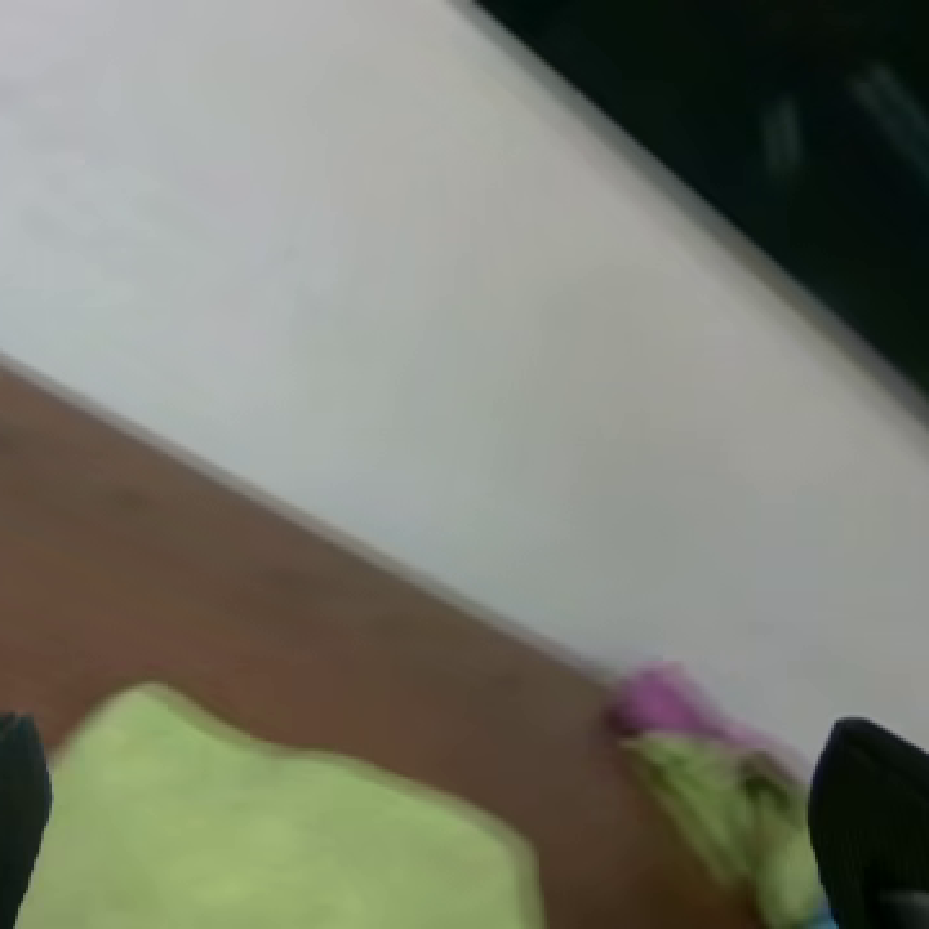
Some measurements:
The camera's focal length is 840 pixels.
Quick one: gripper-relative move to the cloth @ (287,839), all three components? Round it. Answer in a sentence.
It's 6 centimeters left, 26 centimeters down and 20 centimeters forward.
